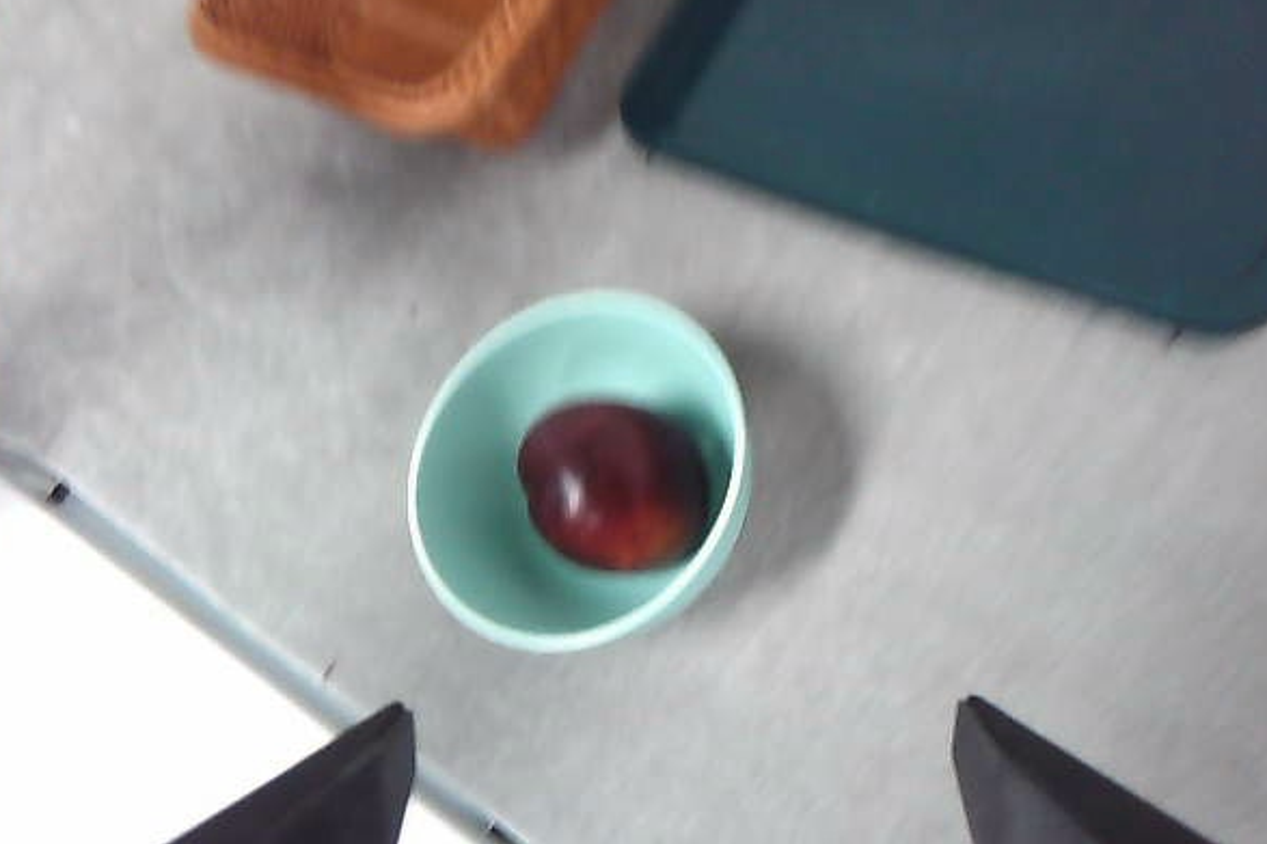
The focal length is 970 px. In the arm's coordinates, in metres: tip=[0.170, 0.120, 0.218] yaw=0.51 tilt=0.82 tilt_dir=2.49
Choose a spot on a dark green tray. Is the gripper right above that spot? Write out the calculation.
Dark green tray: pixel (1138, 145)
Spot straight below the gripper: (939, 817)
Error right in the image ≈ 0.085 m
Error up in the image ≈ 0.216 m
Image right, in the arm's axes = (cos(yaw), sin(yaw)) = (cos(0.51), sin(0.51)) = (0.873, 0.488)
Image up, in the arm's axes = (-sin(yaw), cos(yaw)) = (-0.488, 0.873)
Move = error right × image right + error up × image up = 0.085 × (0.873, 0.488) + 0.216 × (-0.488, 0.873) = (-0.031, 0.230) m
Goal = tip + move = (0.170, 0.120) + (-0.031, 0.230) = (0.139, 0.350) m
Distance to move = √((-0.031)² + 0.230²) = 0.232 m
Lined up (within 0.02 m)? 0.232 ≥ 0.02, so no
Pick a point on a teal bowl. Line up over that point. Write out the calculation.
Teal bowl: pixel (627, 348)
Spot straight below the gripper: (939, 817)
Error right in the image ≈ -0.086 m
Error up in the image ≈ 0.153 m
Image right, in the arm's axes = (cos(yaw), sin(yaw)) = (cos(0.51), sin(0.51)) = (0.873, 0.488)
Image up, in the arm's axes = (-sin(yaw), cos(yaw)) = (-0.488, 0.873)
Move = error right × image right + error up × image up = -0.086 × (0.873, 0.488) + 0.153 × (-0.488, 0.873) = (-0.150, 0.092) m
Goal = tip + move = (0.170, 0.120) + (-0.150, 0.092) = (0.020, 0.212) m
Distance to move = √((-0.150)² + 0.092²) = 0.176 m
Already lined up (within 0.02 m)? 0.176 ≥ 0.02, so no
